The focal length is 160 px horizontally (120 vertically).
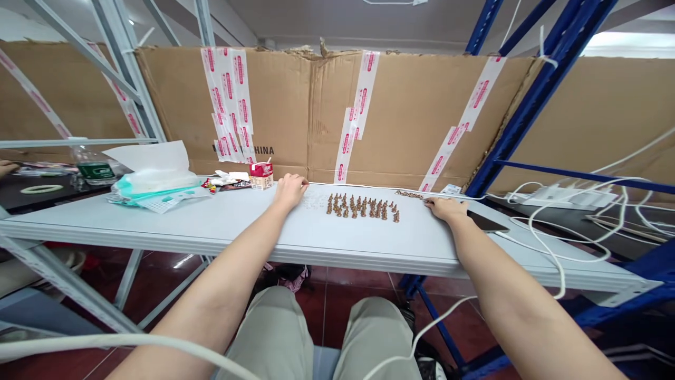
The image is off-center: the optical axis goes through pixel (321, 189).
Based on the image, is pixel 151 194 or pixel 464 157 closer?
pixel 151 194

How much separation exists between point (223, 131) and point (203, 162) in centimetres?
18.1

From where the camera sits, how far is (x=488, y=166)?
53.6 cm

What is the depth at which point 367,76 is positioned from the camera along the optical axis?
0.444m

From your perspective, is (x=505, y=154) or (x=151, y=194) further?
(x=505, y=154)

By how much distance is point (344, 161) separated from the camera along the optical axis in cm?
57.8

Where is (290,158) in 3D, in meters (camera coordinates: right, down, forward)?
(-0.112, -0.147, 0.592)

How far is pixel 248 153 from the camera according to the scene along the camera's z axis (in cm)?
58.9

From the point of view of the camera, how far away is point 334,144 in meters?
0.551

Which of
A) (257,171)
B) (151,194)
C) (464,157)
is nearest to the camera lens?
(151,194)

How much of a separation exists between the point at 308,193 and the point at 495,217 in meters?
0.504

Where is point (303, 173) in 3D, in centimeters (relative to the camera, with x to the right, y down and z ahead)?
(-6.7, -8.1, 61.5)

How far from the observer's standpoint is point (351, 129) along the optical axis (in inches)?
20.61

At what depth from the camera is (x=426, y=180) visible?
602 millimetres

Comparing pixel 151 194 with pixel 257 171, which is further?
pixel 257 171

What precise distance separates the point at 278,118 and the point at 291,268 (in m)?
1.035

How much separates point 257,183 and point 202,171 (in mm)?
313

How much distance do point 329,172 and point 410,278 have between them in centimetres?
91.3

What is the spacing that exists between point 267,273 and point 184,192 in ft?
2.908

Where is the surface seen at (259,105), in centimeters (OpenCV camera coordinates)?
(-19.0, -34.1, 50.5)

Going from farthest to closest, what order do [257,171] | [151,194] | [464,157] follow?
[464,157] > [257,171] > [151,194]

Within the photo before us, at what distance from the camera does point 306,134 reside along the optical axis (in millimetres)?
544

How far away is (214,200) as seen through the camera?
17.80 inches
